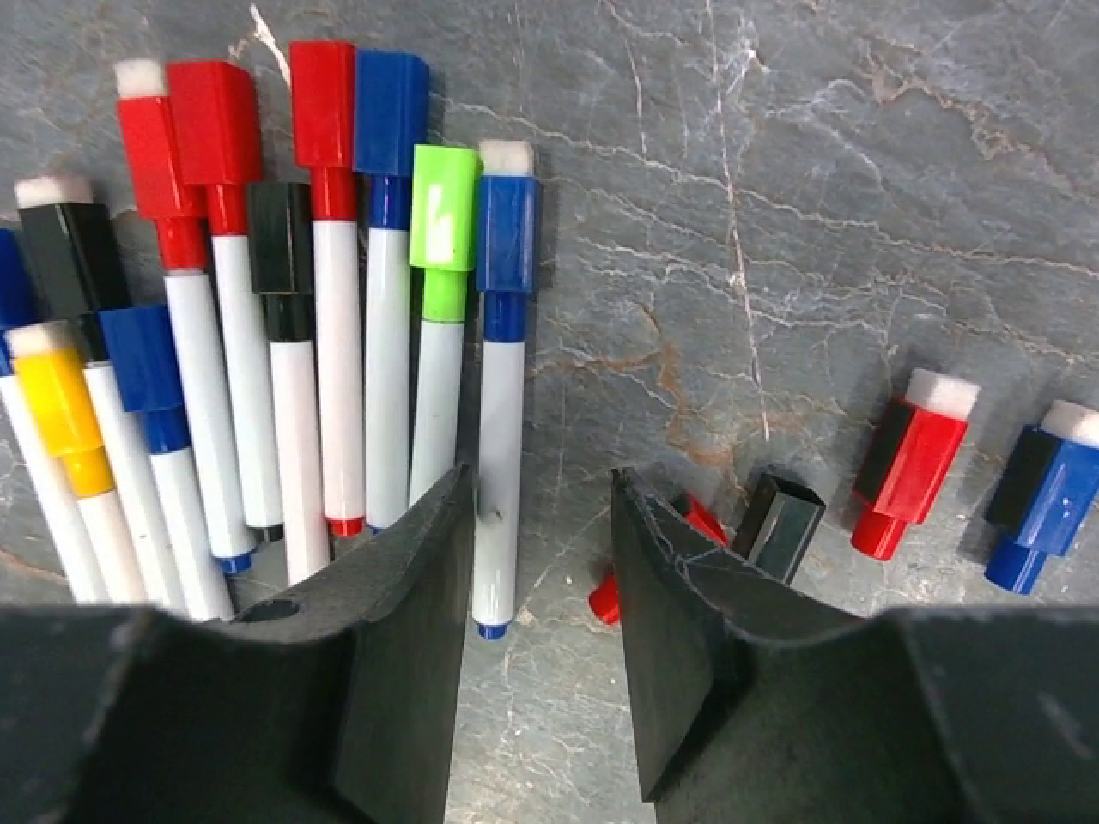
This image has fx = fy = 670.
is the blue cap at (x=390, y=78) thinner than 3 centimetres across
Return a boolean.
true
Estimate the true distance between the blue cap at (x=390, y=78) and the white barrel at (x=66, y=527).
around 13.2 centimetres
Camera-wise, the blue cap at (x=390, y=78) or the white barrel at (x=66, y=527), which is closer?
the blue cap
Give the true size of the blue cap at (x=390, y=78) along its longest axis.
around 2.2 centimetres
